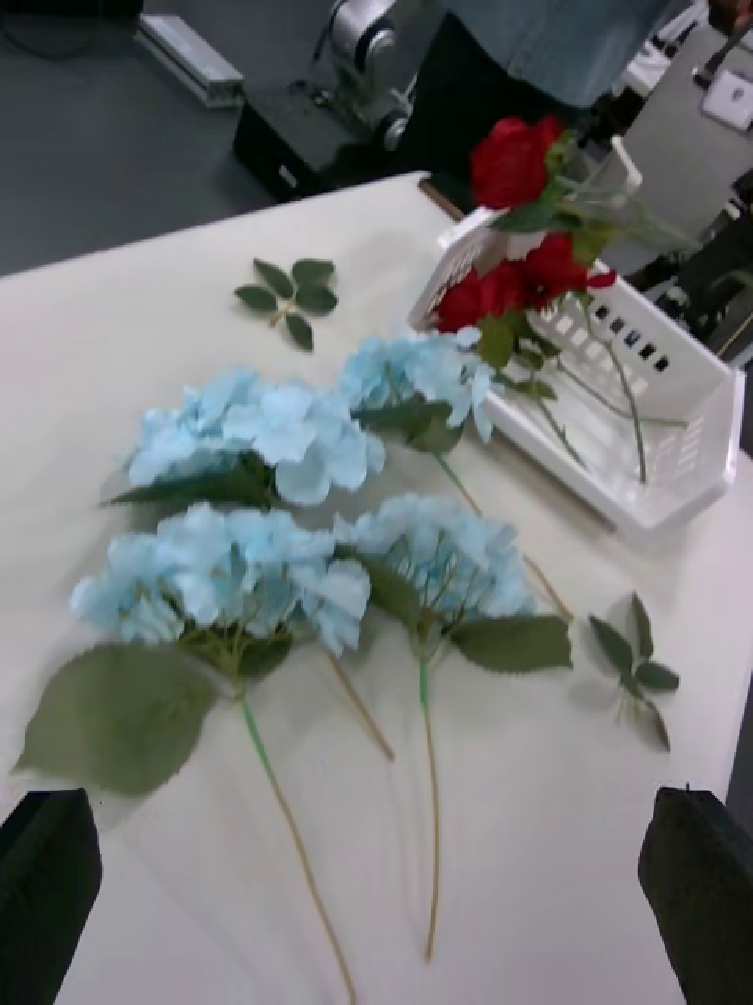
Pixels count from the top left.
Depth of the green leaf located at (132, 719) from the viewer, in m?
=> 0.35 m
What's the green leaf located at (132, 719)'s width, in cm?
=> 9 cm
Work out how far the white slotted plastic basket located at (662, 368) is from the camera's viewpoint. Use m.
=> 0.77 m
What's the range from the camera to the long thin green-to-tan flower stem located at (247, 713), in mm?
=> 385 mm
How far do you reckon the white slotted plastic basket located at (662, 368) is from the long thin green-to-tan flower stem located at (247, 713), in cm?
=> 66 cm
